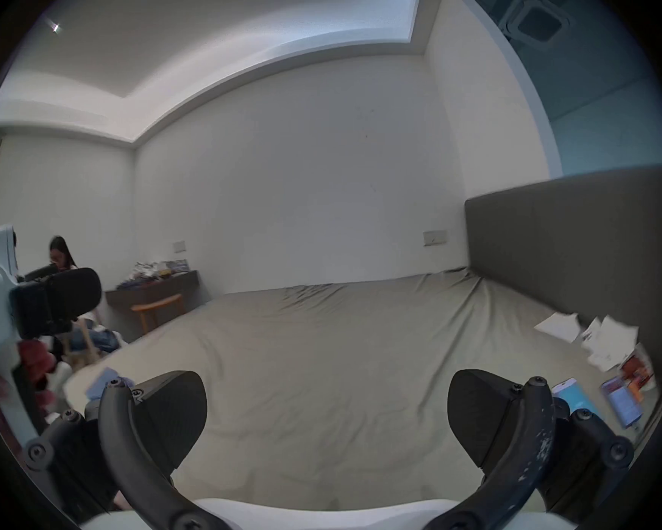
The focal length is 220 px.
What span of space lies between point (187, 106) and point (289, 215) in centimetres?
162.9

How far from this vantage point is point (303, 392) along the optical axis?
1.581 feet

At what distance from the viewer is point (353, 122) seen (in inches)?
53.35

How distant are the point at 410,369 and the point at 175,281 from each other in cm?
180.2

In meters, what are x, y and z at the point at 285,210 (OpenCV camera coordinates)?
(-0.333, -0.398, 1.529)

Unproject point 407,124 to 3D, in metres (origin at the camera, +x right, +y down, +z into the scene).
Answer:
(0.563, -1.026, 1.299)

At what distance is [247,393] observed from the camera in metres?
0.486

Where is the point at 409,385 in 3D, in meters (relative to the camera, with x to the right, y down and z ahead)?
(0.192, 0.290, 0.446)

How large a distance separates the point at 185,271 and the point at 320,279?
1.287 metres

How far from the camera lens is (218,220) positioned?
1.621 meters

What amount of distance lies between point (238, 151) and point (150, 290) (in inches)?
50.96

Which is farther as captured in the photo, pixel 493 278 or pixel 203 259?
pixel 203 259

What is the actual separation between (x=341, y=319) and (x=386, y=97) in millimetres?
1601

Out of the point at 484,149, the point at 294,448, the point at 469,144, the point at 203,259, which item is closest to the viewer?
the point at 294,448

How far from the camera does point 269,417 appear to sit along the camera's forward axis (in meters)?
0.399

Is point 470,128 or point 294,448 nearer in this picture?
point 294,448

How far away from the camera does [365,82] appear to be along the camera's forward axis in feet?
4.201

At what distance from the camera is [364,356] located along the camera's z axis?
61.1 cm

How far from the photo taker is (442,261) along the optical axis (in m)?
1.418

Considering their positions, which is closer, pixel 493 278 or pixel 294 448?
pixel 294 448

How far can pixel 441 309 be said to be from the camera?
32.91 inches

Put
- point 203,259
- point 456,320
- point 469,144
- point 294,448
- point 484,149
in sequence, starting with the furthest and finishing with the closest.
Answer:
point 203,259 → point 469,144 → point 484,149 → point 456,320 → point 294,448

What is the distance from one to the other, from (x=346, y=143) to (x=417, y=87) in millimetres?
795
